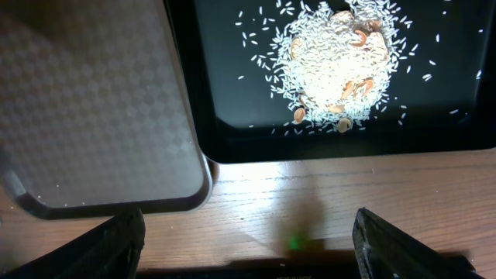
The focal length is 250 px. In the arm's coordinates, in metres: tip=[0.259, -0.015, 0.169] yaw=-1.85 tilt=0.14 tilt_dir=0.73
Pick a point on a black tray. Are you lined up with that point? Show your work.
Black tray: at (233, 105)
Where the gripper would land: (267, 112)
Offset right in the picture ≈ -0.036 m
Offset up in the picture ≈ 0.007 m
Picture right, in the arm's axes = (cos(yaw), sin(yaw)) = (cos(-1.85), sin(-1.85)) = (-0.276, -0.961)
Picture up, in the arm's axes = (-sin(yaw), cos(yaw)) = (0.961, -0.276)
Move = offset right * picture right + offset up * picture up = -0.036 * (-0.276, -0.961) + 0.007 * (0.961, -0.276) = (0.017, 0.033) m
New position = tip + move = (0.259, -0.015) + (0.017, 0.033) = (0.276, 0.018) m
Distance to move = sqrt(0.017^2 + 0.033^2) = 0.037 m
Lined up (within 0.02 m)? 0.037 >= 0.02, so no
